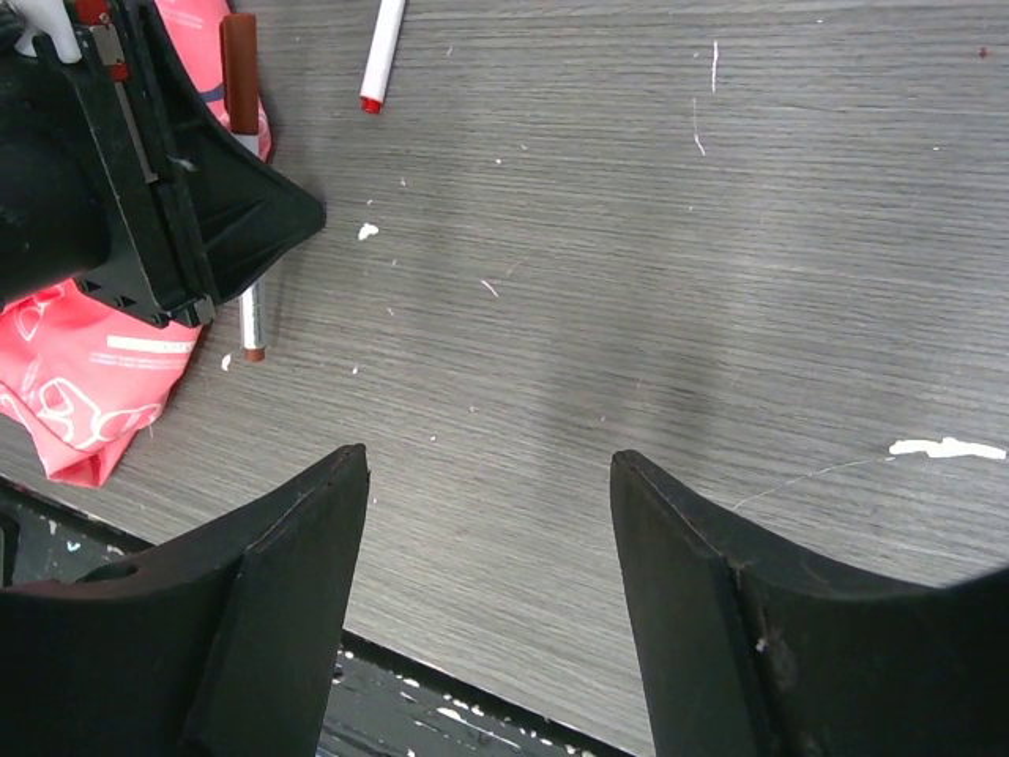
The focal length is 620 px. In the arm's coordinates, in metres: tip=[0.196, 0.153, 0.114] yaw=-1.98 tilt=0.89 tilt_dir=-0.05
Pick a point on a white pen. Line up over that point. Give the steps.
White pen: pixel (369, 98)
Going straight down, the gripper lands at: (595, 416)
Gap right in the image ≈ -0.094 m
Gap up in the image ≈ 0.132 m
Image right, in the arm's axes = (cos(yaw), sin(yaw)) = (cos(-1.98), sin(-1.98)) = (-0.398, -0.917)
Image up, in the arm's axes = (-sin(yaw), cos(yaw)) = (0.917, -0.398)
Move = gap right * image right + gap up * image up = -0.094 * (-0.398, -0.917) + 0.132 * (0.917, -0.398) = (0.158, 0.034) m
New position = tip + move = (0.196, 0.153) + (0.158, 0.034) = (0.354, 0.187) m
Length of the move = sqrt(0.158^2 + 0.034^2) = 0.162 m
Lined up already (within 0.02 m)? 0.162 >= 0.02, so no
